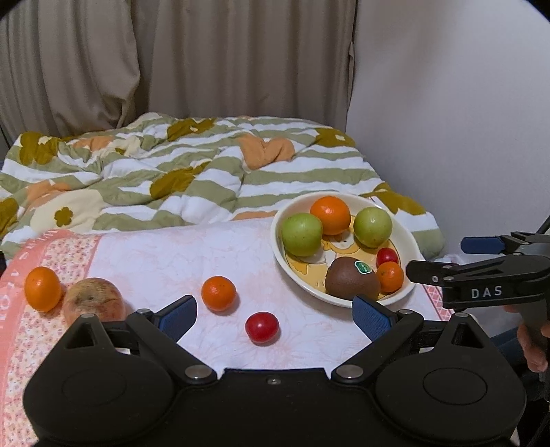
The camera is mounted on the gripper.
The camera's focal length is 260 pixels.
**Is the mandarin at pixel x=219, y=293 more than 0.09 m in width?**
no

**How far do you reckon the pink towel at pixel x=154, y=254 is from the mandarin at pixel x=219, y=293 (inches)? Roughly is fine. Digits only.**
5

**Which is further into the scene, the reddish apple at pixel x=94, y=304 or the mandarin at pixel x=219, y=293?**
mandarin

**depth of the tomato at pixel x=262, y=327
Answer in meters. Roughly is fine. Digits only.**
0.24

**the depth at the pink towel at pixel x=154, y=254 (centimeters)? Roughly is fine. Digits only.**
31

